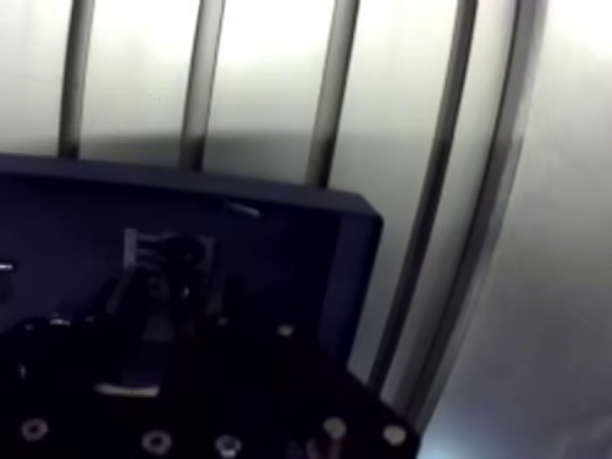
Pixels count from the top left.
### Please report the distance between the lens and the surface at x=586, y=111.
About 17.9 centimetres

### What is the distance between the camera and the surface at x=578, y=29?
About 16.6 centimetres

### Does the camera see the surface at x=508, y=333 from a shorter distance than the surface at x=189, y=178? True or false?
False

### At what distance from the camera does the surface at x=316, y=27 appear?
About 16.4 centimetres

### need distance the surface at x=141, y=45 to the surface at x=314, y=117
About 7.1 centimetres

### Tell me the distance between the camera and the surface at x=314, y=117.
About 17.5 centimetres

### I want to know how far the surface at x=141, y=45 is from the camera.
About 15.7 centimetres

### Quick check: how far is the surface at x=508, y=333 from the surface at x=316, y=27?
About 16.5 centimetres

